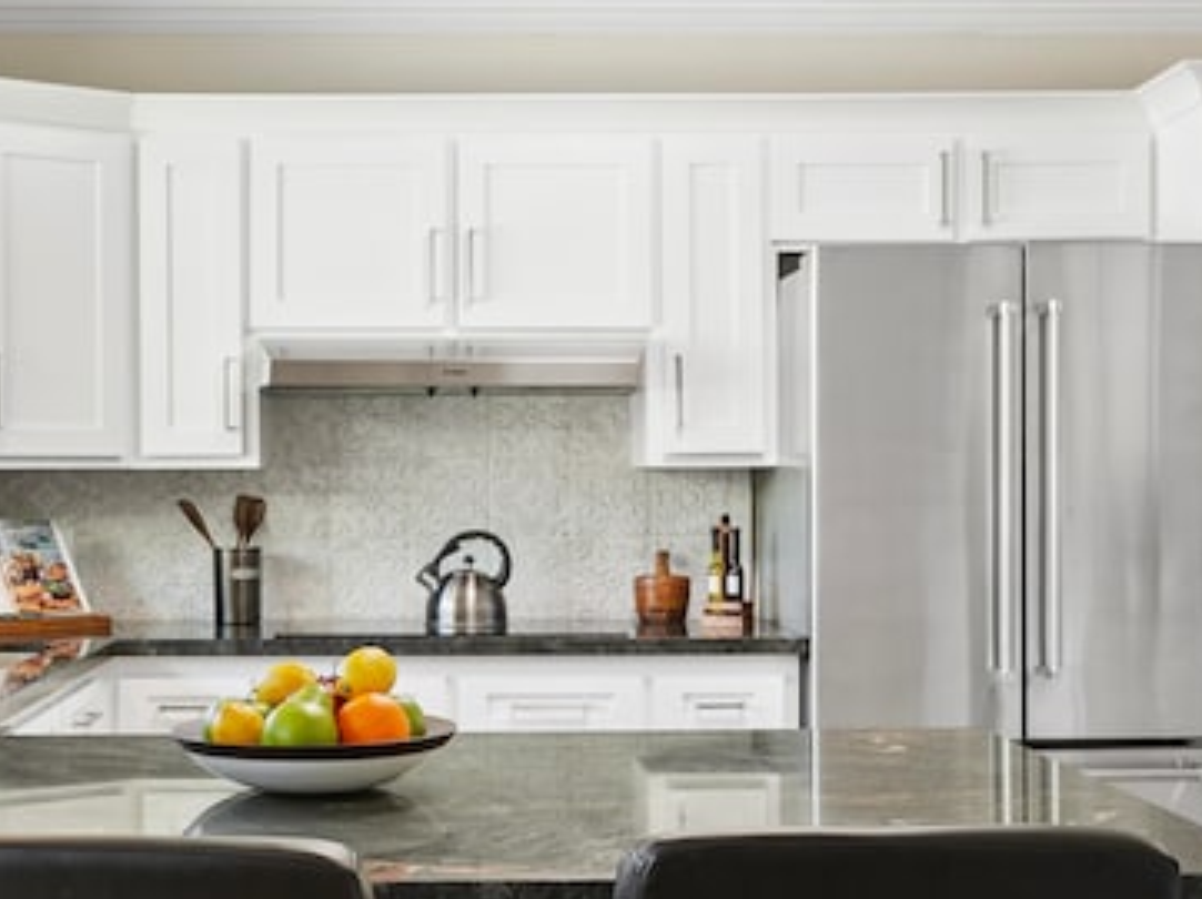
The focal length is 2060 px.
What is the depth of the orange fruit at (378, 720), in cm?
207.4
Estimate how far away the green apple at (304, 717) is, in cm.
205.3
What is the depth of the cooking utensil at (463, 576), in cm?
485.9
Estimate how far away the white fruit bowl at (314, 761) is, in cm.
205.5
